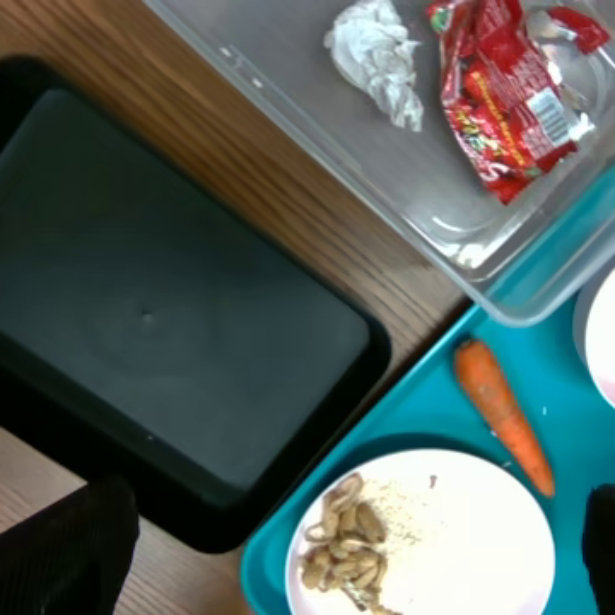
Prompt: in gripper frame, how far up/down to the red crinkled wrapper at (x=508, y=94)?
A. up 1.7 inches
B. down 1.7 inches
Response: A. up 1.7 inches

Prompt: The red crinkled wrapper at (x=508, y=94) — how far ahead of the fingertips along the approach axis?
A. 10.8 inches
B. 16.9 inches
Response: A. 10.8 inches

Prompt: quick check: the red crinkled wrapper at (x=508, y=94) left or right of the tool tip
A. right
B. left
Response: A. right

